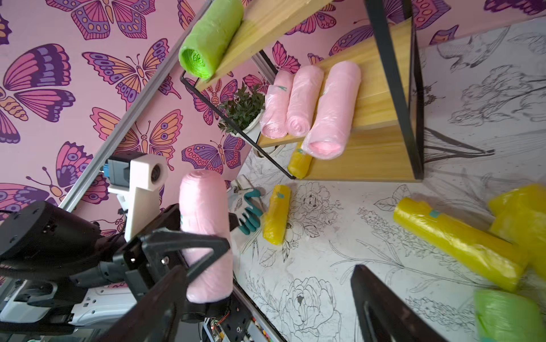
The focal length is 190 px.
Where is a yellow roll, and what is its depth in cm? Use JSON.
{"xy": [299, 161], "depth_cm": 50.1}
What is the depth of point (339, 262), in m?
0.381
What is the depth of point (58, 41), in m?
0.481
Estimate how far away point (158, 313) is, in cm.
7.3
